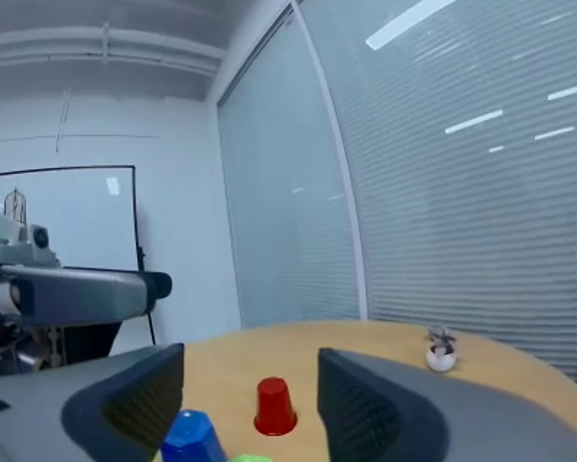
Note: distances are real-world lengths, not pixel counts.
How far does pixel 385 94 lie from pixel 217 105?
5.015ft

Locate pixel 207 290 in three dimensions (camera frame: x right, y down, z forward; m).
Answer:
(-0.626, 0.468, 1.590)

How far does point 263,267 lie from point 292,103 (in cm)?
92.5

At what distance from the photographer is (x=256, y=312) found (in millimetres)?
1403

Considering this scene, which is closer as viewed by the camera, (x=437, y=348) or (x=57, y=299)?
(x=57, y=299)

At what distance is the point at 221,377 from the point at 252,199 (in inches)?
42.98

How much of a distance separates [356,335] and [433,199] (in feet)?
1.539

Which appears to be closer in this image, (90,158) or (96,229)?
(96,229)

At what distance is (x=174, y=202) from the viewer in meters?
1.575

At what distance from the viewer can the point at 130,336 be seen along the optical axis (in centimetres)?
123.2

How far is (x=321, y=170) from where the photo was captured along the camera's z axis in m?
0.932

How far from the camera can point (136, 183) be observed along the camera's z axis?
4.730ft

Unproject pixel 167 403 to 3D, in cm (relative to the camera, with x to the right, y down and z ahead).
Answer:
(-4.6, 7.0, 6.4)

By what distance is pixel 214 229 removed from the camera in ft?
5.582

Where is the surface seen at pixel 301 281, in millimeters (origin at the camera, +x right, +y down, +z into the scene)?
(67, 247, 1058)

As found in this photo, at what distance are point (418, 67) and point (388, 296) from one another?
2.512ft

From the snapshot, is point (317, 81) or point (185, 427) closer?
point (185, 427)

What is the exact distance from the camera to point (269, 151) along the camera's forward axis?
3.949ft

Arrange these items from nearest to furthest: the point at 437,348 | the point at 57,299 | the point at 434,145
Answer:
the point at 57,299
the point at 437,348
the point at 434,145

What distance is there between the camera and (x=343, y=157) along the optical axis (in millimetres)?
830

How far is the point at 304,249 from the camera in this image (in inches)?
40.92

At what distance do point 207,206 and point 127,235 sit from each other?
0.691 metres

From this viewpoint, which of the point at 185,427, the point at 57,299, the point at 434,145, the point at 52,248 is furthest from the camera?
the point at 52,248
